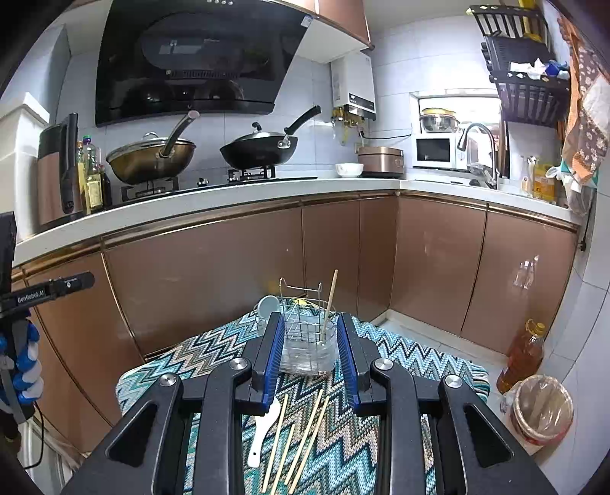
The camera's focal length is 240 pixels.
The camera's distance to the spot at (x=187, y=135) comes out to 0.88 metres.
As for the spot at (x=448, y=155) and the spot at (x=477, y=280), the farther away is the spot at (x=448, y=155).
The range from the camera to the spot at (x=351, y=131) is 1.53 metres.
In this image, the depth of the spot at (x=311, y=151) is roughly 1.37 metres.
Relative to the camera, the spot at (x=371, y=72) sits at a depth of 1.32 metres.
Going straight from the spot at (x=277, y=236) to the spot at (x=477, y=280) covers 0.87 metres.
The photo places the spot at (x=277, y=236) at a depth of 0.68 metres.
